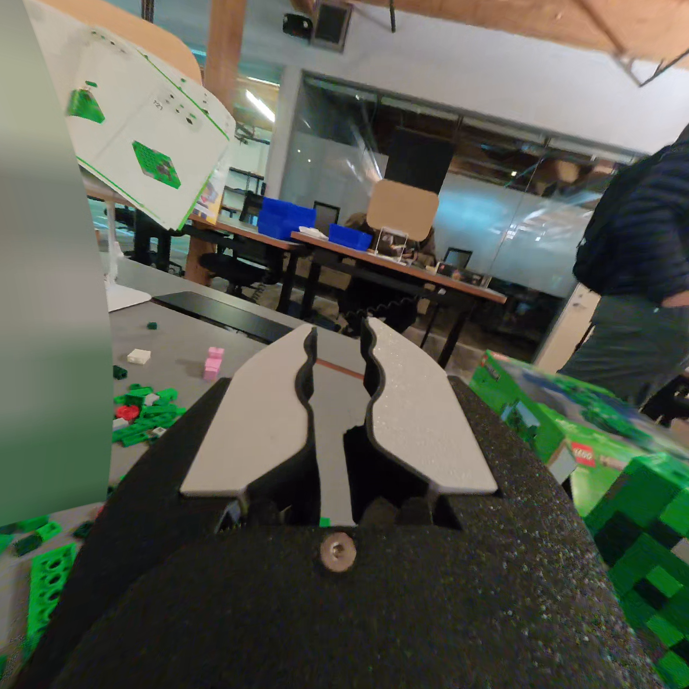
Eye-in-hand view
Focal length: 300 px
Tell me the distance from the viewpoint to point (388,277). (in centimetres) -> The camera is 166.7cm from point (388,277).
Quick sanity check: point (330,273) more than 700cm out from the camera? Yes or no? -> no
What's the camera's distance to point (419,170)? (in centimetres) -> Around 142.8cm.
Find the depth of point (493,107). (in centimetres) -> Roughly 305.0cm.
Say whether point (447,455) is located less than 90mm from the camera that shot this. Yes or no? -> yes
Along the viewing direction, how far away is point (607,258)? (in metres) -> It's roughly 0.993m from the lens.
